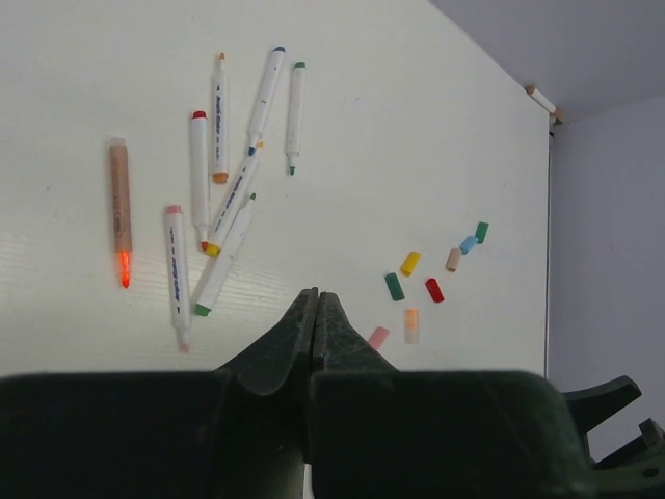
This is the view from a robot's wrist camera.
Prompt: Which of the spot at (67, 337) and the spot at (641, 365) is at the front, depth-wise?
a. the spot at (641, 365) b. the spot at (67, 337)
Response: b

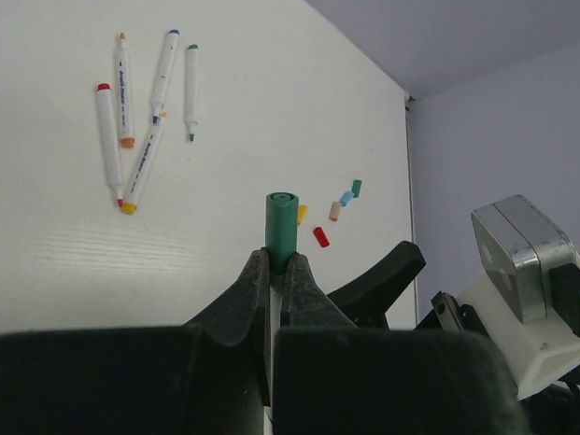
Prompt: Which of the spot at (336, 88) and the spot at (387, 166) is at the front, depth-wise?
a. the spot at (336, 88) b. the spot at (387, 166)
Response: a

